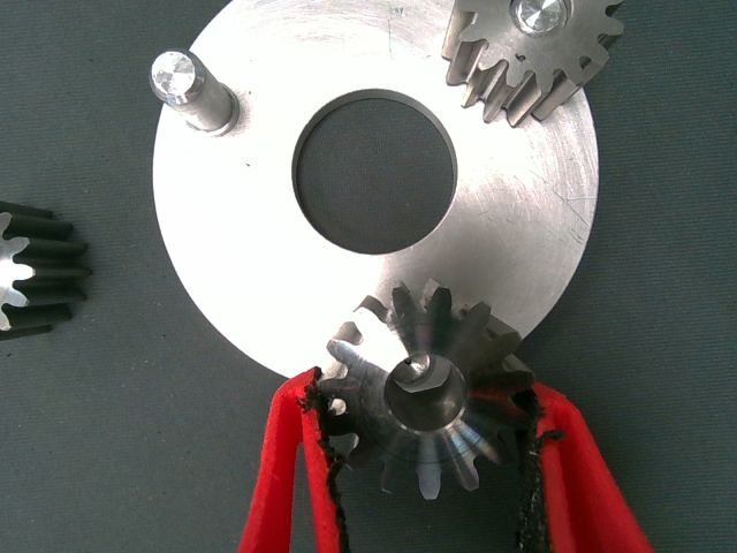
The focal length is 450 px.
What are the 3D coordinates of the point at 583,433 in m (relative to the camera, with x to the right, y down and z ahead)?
(0.035, 0.026, 0.076)

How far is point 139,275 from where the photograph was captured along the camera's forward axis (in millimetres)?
144

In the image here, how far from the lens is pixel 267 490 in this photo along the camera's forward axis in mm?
70

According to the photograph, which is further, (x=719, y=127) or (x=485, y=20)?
(x=719, y=127)

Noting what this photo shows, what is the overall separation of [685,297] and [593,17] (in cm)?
9.3

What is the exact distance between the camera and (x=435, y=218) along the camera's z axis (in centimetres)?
14.3

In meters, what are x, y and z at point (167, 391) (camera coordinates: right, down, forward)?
(-0.068, 0.036, 0.145)

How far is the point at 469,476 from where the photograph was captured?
0.084m

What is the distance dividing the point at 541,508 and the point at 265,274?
0.326 feet

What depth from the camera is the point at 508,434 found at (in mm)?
85

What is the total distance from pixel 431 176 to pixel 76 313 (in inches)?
4.86

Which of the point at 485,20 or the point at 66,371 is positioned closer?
the point at 485,20

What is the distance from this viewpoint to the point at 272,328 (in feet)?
0.457

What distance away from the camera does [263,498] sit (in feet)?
0.224

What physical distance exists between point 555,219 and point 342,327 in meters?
0.083

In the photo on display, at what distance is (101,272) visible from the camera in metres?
0.144

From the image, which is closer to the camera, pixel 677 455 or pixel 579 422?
pixel 579 422

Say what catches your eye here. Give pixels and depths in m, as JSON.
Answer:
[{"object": "round silver disc", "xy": [230, 265], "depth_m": 0.139}]
